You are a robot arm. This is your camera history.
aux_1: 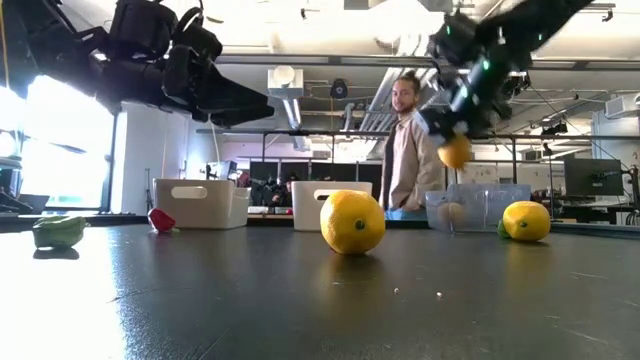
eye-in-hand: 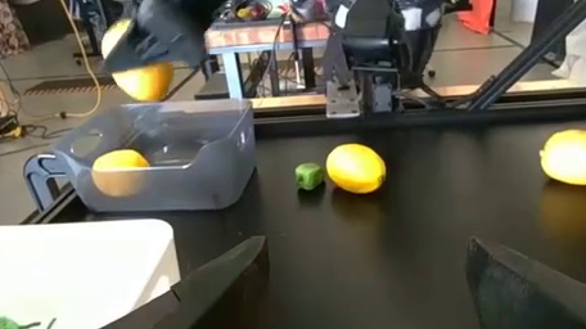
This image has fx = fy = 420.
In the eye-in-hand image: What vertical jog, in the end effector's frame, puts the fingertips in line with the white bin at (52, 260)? Down by 97mm.
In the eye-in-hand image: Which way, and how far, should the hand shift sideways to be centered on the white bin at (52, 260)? Left by 216mm.
